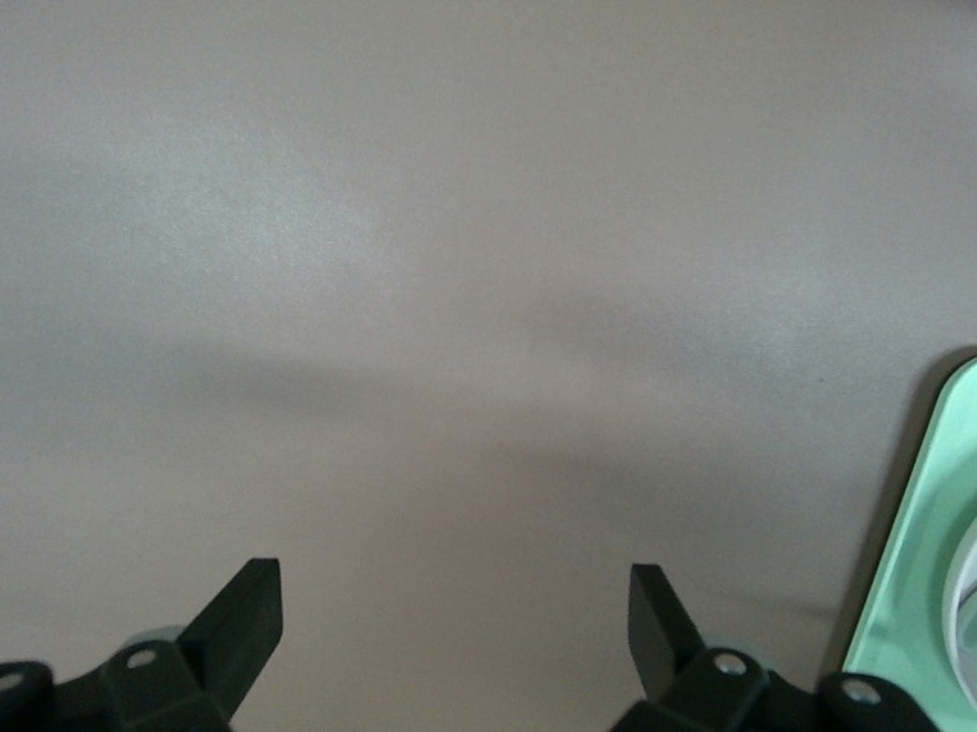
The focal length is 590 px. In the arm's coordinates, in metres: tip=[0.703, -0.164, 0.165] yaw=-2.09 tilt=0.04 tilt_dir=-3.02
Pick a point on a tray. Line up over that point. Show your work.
Tray: at (924, 612)
Going straight down, the gripper lands at: (467, 448)
Gap right in the picture ≈ 0.268 m
Gap up in the picture ≈ -0.107 m
Picture right, in the arm's axes = (cos(yaw), sin(yaw)) = (cos(-2.09), sin(-2.09)) = (-0.496, -0.868)
Picture up, in the arm's axes = (-sin(yaw), cos(yaw)) = (0.868, -0.496)
Move = gap right × picture right + gap up × picture up = 0.268 × (-0.496, -0.868) + (-0.107) × (0.868, -0.496) = (-0.226, -0.180) m
Goal = tip + move = (0.703, -0.164) + (-0.226, -0.180) = (0.477, -0.344) m
Length of the move = √((-0.226)² + (-0.180)²) = 0.289 m
Lined up to begin with (within 0.02 m)? 0.289 ≥ 0.02, so no
